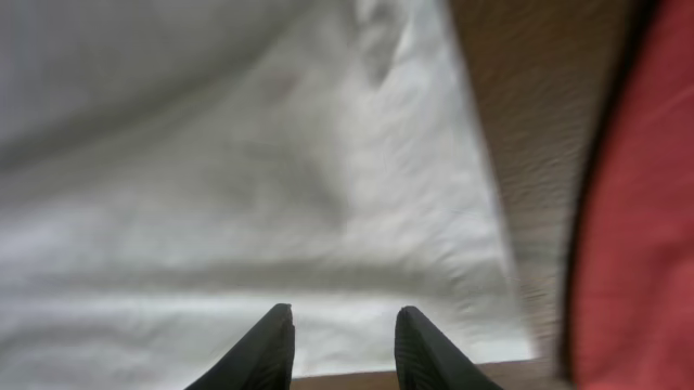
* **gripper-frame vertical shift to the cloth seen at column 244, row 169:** up 25 millimetres
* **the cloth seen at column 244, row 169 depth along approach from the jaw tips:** 50 millimetres
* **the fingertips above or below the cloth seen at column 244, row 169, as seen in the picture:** below
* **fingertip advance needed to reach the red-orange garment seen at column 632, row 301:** 18 millimetres
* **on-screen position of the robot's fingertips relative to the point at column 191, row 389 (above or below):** above
